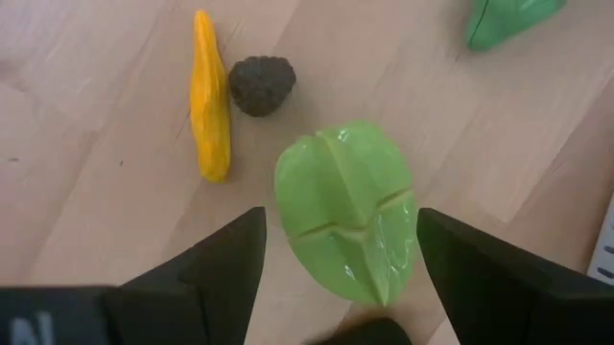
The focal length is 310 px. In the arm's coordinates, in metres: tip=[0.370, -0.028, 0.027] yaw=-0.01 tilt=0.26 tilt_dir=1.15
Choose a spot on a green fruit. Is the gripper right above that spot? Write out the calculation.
Green fruit: at (343, 192)
Going straight down, the gripper lands at: (335, 223)
Offset right in the image ~ 0.002 m
Offset up in the image ~ 0.012 m
Image right, in the arm's axes = (cos(yaw), sin(yaw)) = (cos(-0.01), sin(-0.01)) = (1.000, -0.010)
Image up, in the arm's axes = (-sin(yaw), cos(yaw)) = (0.010, 1.000)
Move = offset right * image right + offset up * image up = 0.002 * (1.000, -0.010) + 0.012 * (0.010, 1.000) = (0.002, 0.012) m
Goal = tip + move = (0.370, -0.028) + (0.002, 0.012) = (0.372, -0.016) m
Length of the move = sqrt(0.002**2 + 0.012**2) = 0.012 m
Lined up (within 0.02 m)? 0.012 < 0.02, so yes
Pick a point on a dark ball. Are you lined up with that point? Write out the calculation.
Dark ball: at (263, 77)
Going straight down, the gripper lands at: (335, 223)
Offset right in the image ~ -0.025 m
Offset up in the image ~ 0.052 m
Image right, in the arm's axes = (cos(yaw), sin(yaw)) = (cos(-0.01), sin(-0.01)) = (1.000, -0.010)
Image up, in the arm's axes = (-sin(yaw), cos(yaw)) = (0.010, 1.000)
Move = offset right * image right + offset up * image up = -0.025 * (1.000, -0.010) + 0.052 * (0.010, 1.000) = (-0.024, 0.052) m
Goal = tip + move = (0.370, -0.028) + (-0.024, 0.052) = (0.346, 0.024) m
Length of the move = sqrt((-0.024)**2 + 0.052**2) = 0.057 m
Lined up (within 0.02 m)? 0.057 >= 0.02, so no
